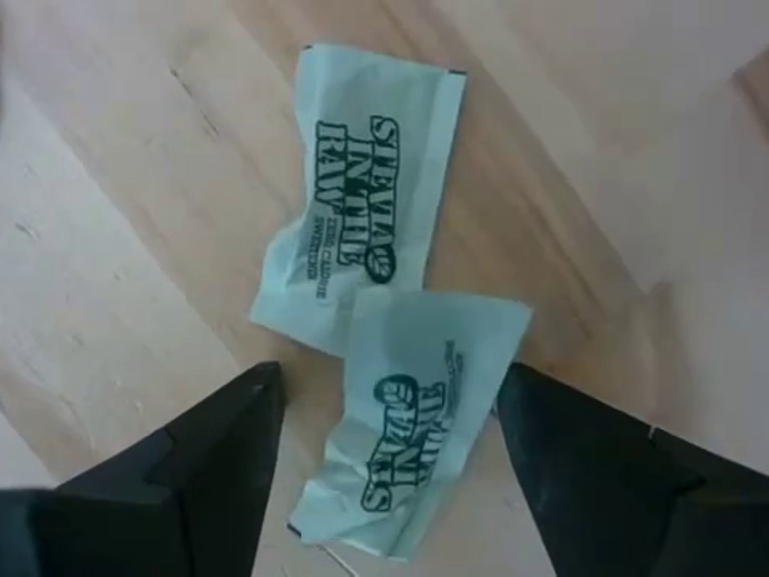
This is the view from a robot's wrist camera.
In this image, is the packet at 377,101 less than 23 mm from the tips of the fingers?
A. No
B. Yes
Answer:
A.
